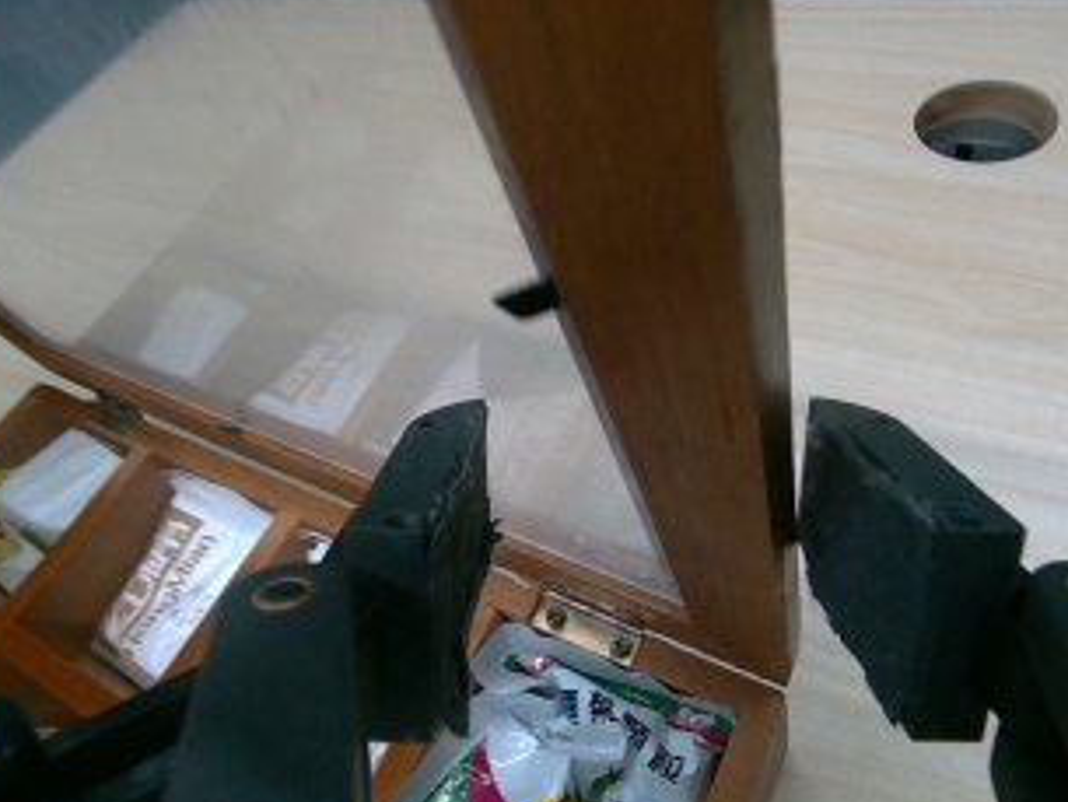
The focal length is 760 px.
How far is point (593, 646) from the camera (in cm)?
16.0
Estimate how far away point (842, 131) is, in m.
0.308
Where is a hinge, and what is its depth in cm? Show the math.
Location: (593, 625)
Edge pixels: (539, 602), (639, 645)
Span in the image = √((639 - 539)² + (645 - 602)²) = 109 px
Real span ≈ 2.4 cm
Depth = focal length · real span / span in the image = 760 · 2.4 / 109 = 16.7 cm
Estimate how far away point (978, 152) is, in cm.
29.2
